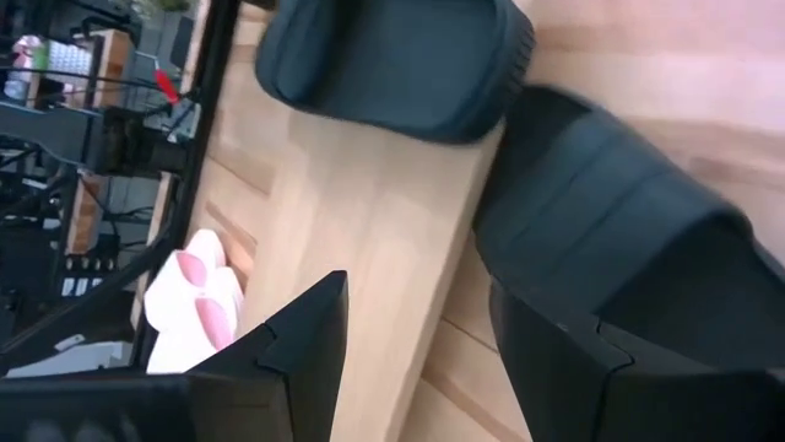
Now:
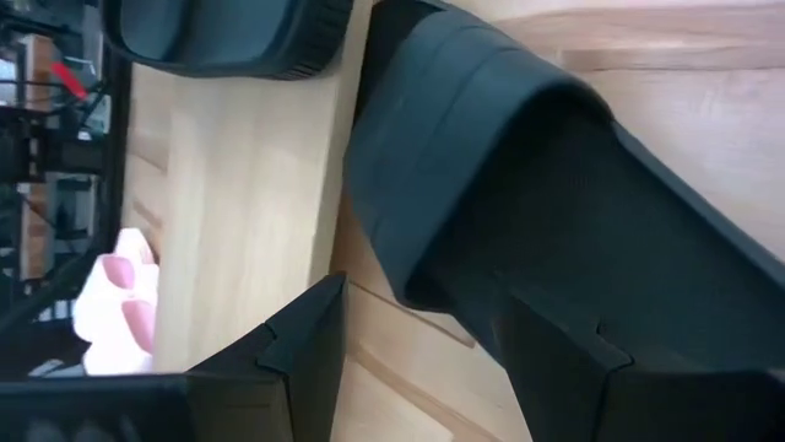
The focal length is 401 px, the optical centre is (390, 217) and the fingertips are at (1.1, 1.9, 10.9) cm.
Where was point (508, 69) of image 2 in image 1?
[672, 190]
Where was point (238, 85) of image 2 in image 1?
[364, 131]
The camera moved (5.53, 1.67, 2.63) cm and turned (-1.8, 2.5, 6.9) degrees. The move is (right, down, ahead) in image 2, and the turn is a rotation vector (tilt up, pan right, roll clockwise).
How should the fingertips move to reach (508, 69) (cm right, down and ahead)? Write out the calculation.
In image 1: (672, 190)
Lens distortion: small
With the camera's turn undone = (672, 190) rotated by (1.8, -2.5, -6.9) degrees = (642, 146)
Parallax in x = 642 − 508 = 134 px
Pixels from centre = 642 − 390 = 252 px
Depth = (focal length × move right − pixels from centre × move ahead) / parallax = (401 × 5.53 − 252 × 2.63) / 134 = (2217.53 − 662.76) / 134 = 1554.77 / 134 = 11.6 cm
Right of the camera = (x − centre x) × depth / focal length = (508 − 390) × 11.6 / 401 = 3.4 cm
Down from the camera = (y − centre y) × depth / focal length = (69 − 217) × 11.6 / 401 = -4.3 cm
From the fingertips = (right, down, depth) − fingertips = (3.4, -4.3, 11.6) − (1.1, 1.9, 10.9) = (2.3, -6.2, 0.7) cm
Would closing now pinch that exact spot? no
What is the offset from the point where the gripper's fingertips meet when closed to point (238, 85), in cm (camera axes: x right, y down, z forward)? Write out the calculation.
In image 1: (364, 131)
Lens distortion: small
With the camera's turn undone = (364, 131) rotated by (1.8, -2.5, -6.9) degrees = (335, 122)
Parallax in x = 335 − 238 = 97 px
Pixels from centre = 335 − 390 = -55 px
Depth = (focal length × move right − pixels from centre × move ahead) / parallax = (401 × 5.53 − (-55) × 2.63) / 97 = (2217.53 − (-144.65)) / 97 = 2362.18 / 97 = 24.4 cm
Right of the camera = (x − centre x) × depth / focal length = (238 − 390) × 24.4 / 401 = -9.2 cm
Down from the camera = (y − centre y) × depth / focal length = (85 − 217) × 24.4 / 401 = -8.0 cm
From the fingertips = (right, down, depth) − fingertips = (-9.2, -8.0, 24.4) − (1.1, 1.9, 10.9) = (-10.3, -9.9, 13.5) cm
Would closing now pinch that exact spot? no
